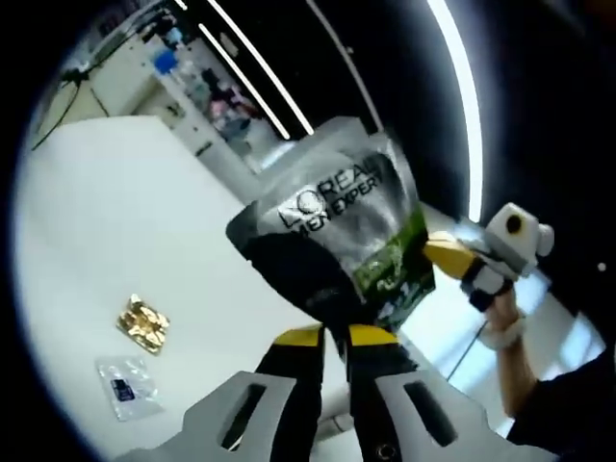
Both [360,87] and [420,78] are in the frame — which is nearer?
[420,78]

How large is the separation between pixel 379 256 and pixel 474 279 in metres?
0.108

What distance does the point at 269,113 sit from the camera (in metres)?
3.983

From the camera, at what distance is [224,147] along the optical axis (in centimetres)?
102.6

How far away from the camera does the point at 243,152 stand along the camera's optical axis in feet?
10.168

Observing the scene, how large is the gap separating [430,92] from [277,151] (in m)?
3.745

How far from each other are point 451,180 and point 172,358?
3.128 m

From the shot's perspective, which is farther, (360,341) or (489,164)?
(489,164)

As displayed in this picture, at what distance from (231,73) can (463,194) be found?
16.861 feet

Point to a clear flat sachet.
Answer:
(126, 385)

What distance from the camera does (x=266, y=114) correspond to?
398.4 cm

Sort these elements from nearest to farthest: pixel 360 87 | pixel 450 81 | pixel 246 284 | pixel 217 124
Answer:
pixel 246 284 → pixel 450 81 → pixel 360 87 → pixel 217 124

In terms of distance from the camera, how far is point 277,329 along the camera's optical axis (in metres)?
0.434

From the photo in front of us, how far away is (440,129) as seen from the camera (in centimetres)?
201.0

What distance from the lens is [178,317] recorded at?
0.693 feet

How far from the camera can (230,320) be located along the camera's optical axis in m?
0.318

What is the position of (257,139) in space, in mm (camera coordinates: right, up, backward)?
(-1698, 2322, -4241)

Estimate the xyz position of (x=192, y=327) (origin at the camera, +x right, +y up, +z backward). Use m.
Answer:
(-0.195, -0.129, -0.221)

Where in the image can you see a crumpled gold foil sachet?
(143,322)
